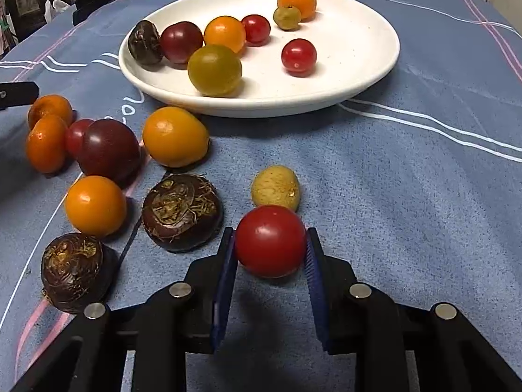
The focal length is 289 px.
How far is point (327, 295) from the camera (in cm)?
7.7
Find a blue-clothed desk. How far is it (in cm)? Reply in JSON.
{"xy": [433, 182], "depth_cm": 16.2}
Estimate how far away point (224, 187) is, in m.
0.166
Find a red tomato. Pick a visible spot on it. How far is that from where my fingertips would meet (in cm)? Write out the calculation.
Where the fingertips would meet: at (273, 242), depth ≈ 12.9 cm
Red tomato: at (271, 241), depth ≈ 10.6 cm
Ahead = object depth - fingertip depth = 10.6 - 12.9 = -2.3 cm
Right of the fingertips ≈ -0.1 cm
Down from the fingertips ≈ -0.7 cm
Distance = sqrt(ahead^2 + right^2 + down^2) = sqrt((-2.3)^2 + (-0.1)^2 + (-0.7)^2) = 2.4 cm
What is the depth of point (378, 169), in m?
0.170
